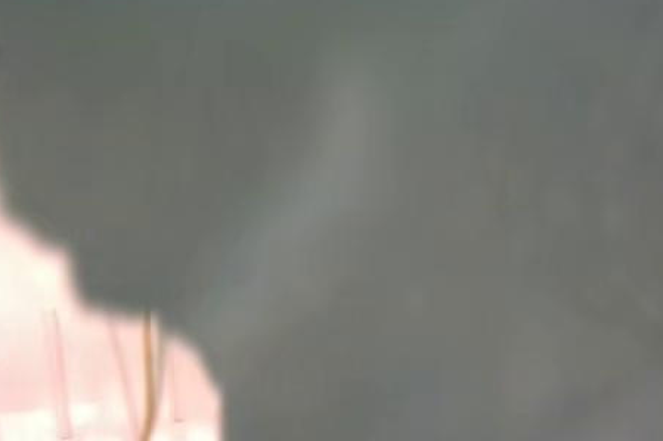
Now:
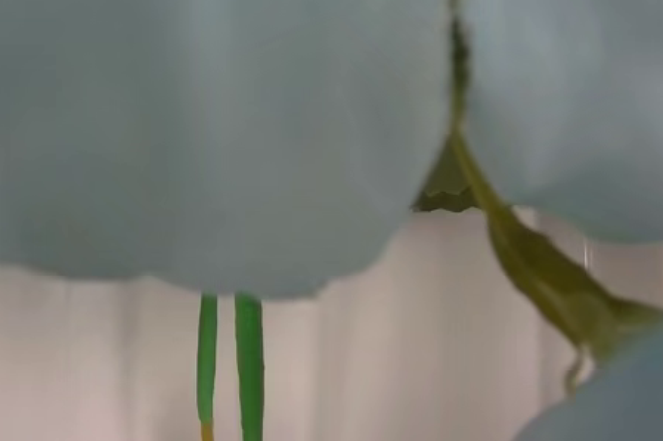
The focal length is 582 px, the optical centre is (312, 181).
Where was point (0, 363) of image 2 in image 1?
[1, 201]
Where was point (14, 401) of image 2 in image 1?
[13, 222]
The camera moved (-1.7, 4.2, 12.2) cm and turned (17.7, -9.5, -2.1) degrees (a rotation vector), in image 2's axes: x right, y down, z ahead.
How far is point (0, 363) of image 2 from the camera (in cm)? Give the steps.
Match in image 1: (1, 201)
Lens distortion: small
Corrected for the turn = (1, 201) rotated by (-17.7, 9.5, 2.1) degrees = (99, 371)
Disparity in x = 99 - 0 = 99 px
Pixels from centre = 99 - 312 = -213 px
Depth = (focal length × move right - pixels from centre × move ahead) / disparity = (582 × (-1.7) - (-213) × 12.2) / 99 = (-989.4 - (-2598.6)) / 99 = 1609.2 / 99 = 16.3 cm
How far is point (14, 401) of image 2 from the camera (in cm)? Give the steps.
Match in image 1: (13, 222)
Lens distortion: small
Corrected for the turn = (13, 222) rotated by (-17.7, 9.5, 2.1) degrees = (107, 394)
Disparity in x = 107 - 14 = 93 px
Pixels from centre = 107 - 312 = -205 px
Depth = (focal length × move right - pixels from centre × move ahead) / disparity = (582 × (-1.7) - (-205) × 12.2) / 93 = (-989.4 - (-2501)) / 93 = 1511.6 / 93 = 16.3 cm
